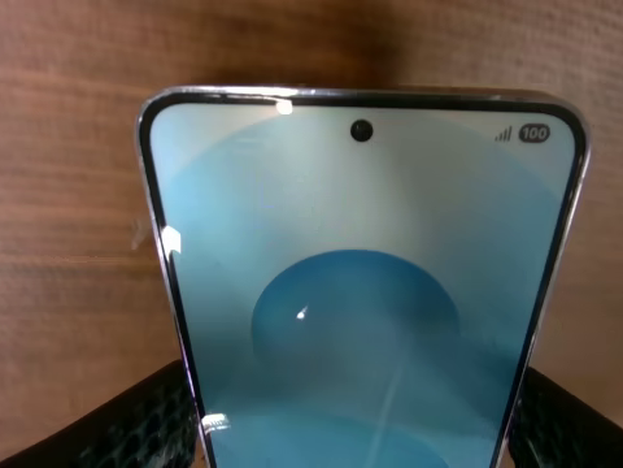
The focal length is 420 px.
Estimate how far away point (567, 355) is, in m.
0.165
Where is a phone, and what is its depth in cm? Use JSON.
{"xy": [364, 208], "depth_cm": 7.0}
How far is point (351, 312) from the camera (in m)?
0.079
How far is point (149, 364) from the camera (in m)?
0.111
